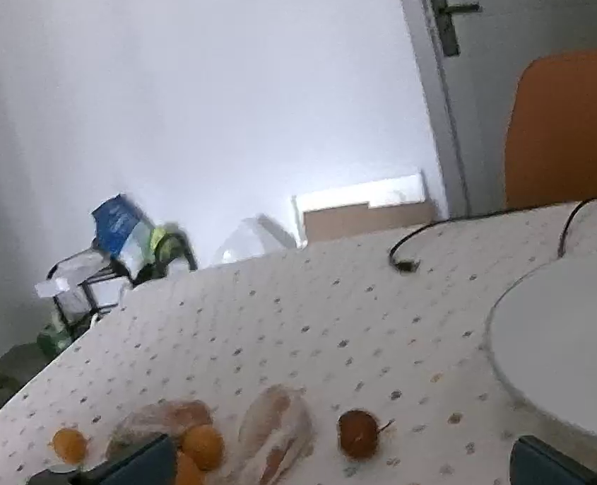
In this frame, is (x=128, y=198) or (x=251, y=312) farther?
(x=128, y=198)

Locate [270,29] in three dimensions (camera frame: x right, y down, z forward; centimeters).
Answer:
(-10.4, -72.3, 168.4)

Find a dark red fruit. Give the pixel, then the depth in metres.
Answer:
(357,432), 0.247 metres

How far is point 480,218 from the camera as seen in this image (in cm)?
52.9

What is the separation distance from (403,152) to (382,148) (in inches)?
2.81

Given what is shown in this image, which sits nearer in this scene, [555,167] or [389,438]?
[389,438]

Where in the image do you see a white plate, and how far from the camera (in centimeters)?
(573, 340), 27.0 centimeters

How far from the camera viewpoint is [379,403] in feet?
0.954

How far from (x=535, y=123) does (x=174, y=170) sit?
5.051 feet

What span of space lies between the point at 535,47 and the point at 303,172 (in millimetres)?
883

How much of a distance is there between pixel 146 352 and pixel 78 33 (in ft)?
6.104

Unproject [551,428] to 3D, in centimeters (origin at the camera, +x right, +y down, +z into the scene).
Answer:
(12.3, 8.9, 22.4)

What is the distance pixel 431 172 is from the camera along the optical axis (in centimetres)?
170.1

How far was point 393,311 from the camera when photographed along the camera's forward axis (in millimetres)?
394

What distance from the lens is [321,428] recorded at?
28.7cm

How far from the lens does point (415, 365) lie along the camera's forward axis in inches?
12.41

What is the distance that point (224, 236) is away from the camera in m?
1.994

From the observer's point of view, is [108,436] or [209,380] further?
[209,380]

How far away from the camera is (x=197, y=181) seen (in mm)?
1951
